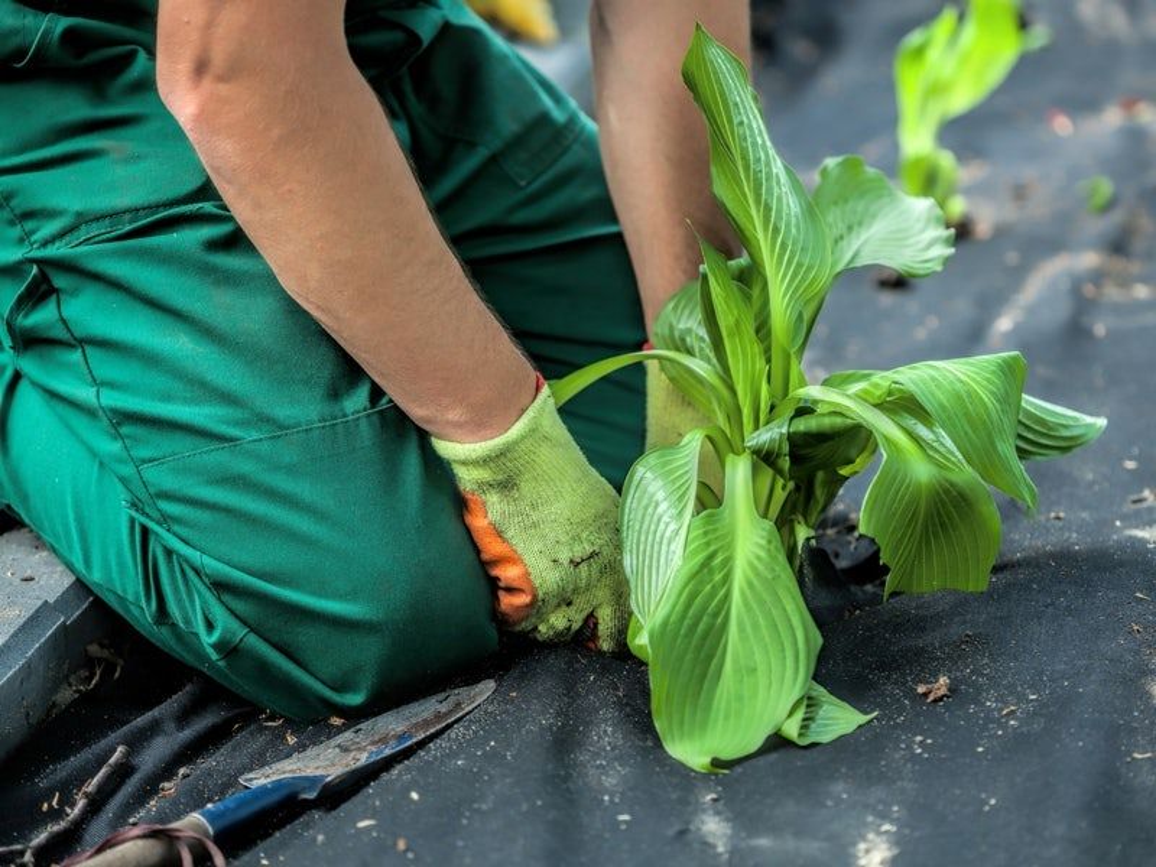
The true length of the metal blade at pixel [374, 739], not its pixel size, is 0.15 m.
From where the picture was taken, the work glove at pixel [545, 531] is about 1.25 m away.
In the real scene, the green leaf at pixel [760, 190] and the metal blade at pixel [374, 739] are separated by 0.37 m, point to point.
